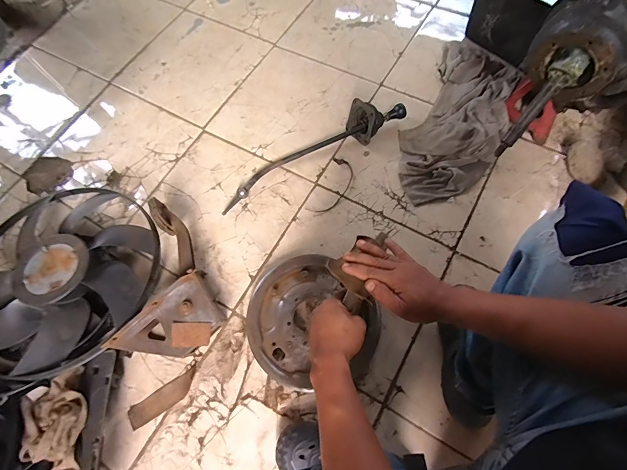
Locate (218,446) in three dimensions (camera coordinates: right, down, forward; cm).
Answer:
(-20.0, 44.5, 69.9)

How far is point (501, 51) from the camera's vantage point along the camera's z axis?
3.251 ft

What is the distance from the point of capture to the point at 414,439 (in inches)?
26.27

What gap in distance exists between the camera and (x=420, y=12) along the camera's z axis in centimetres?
112.4

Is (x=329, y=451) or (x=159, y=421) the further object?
(x=159, y=421)

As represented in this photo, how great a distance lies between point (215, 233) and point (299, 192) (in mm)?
250

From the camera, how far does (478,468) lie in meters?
0.41

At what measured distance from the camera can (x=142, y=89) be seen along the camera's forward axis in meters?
1.05

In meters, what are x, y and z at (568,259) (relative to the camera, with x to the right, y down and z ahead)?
(0.304, 0.029, 0.389)

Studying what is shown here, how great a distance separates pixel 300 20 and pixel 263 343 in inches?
41.14

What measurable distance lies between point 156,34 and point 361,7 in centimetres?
70.4

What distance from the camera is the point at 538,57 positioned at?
2.104 feet

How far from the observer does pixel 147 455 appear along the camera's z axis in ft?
2.31

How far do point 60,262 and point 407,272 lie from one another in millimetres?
775

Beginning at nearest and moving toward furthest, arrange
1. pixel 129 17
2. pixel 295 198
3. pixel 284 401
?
pixel 284 401 → pixel 295 198 → pixel 129 17

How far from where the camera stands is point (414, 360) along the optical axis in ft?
2.36

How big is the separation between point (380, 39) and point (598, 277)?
39.09 inches

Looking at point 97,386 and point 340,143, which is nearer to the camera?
point 97,386

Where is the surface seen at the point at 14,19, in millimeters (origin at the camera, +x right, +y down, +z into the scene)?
(-1015, -734, 1151)

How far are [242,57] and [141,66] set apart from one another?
0.33 meters

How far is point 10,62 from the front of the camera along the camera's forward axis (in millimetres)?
1099

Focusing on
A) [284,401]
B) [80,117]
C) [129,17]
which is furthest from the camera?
[129,17]

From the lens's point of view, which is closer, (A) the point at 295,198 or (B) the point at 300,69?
(A) the point at 295,198
